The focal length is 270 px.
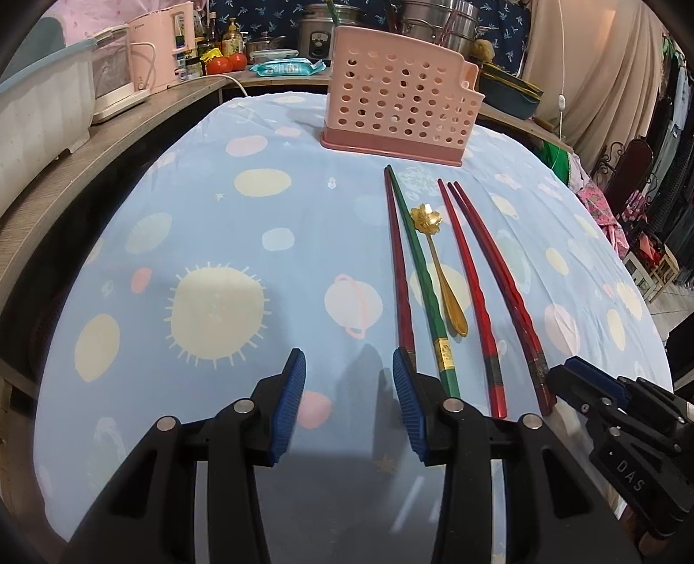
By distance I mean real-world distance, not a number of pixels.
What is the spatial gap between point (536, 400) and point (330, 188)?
0.773 ft

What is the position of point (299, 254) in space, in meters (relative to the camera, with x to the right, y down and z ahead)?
(-0.032, -0.019, 0.183)

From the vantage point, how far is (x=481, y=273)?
0.192 m

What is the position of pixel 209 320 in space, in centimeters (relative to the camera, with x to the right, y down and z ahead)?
(-8.0, 2.3, 14.3)

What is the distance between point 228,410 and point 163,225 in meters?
0.184

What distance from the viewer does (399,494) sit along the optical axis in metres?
0.098

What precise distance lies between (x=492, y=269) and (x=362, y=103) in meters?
0.216

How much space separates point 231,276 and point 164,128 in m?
0.368

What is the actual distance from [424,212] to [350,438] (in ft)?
0.567

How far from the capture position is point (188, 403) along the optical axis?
11.2 centimetres

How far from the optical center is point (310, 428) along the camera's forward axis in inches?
4.55

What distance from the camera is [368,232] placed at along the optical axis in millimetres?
204

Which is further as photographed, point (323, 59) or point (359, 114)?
point (323, 59)

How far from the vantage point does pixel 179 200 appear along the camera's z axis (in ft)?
0.679

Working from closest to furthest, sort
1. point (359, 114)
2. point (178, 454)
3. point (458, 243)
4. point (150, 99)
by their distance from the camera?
point (178, 454) < point (458, 243) < point (359, 114) < point (150, 99)

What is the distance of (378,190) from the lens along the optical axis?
243 millimetres

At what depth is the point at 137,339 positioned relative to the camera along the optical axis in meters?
0.126

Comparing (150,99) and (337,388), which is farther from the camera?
(150,99)

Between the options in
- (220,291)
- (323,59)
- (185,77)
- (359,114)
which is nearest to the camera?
(220,291)

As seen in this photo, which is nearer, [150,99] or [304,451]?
[304,451]

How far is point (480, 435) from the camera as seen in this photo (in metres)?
0.061

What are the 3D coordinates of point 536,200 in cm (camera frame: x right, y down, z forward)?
(25.9, -11.1, 29.4)

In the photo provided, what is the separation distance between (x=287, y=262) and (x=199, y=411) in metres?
0.108
